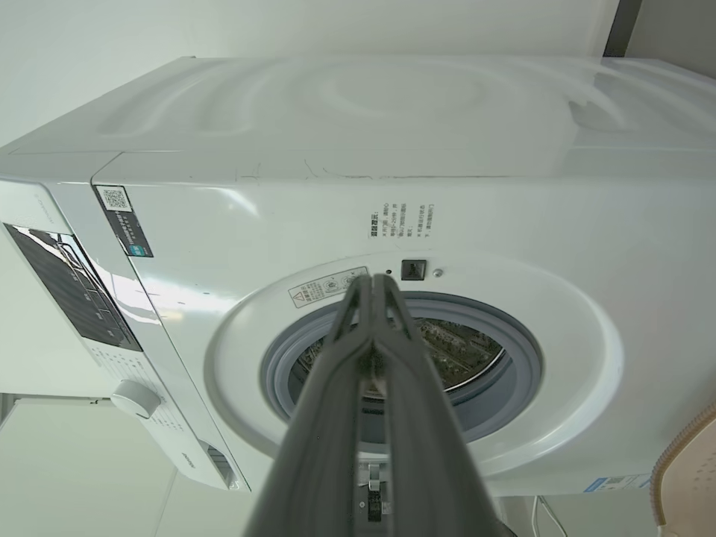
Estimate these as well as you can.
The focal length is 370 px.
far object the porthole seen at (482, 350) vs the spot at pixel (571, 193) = porthole seen at (482, 350)
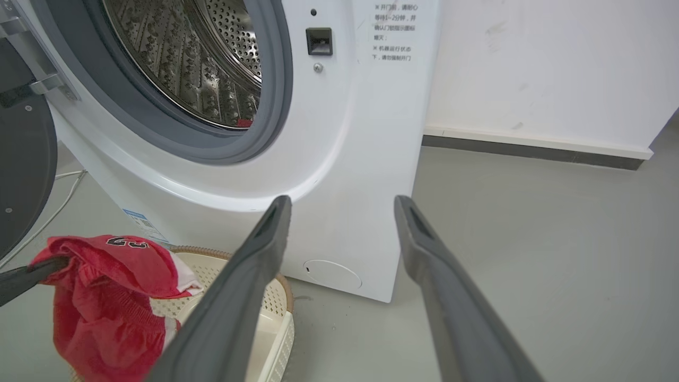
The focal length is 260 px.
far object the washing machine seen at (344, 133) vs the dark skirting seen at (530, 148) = dark skirting
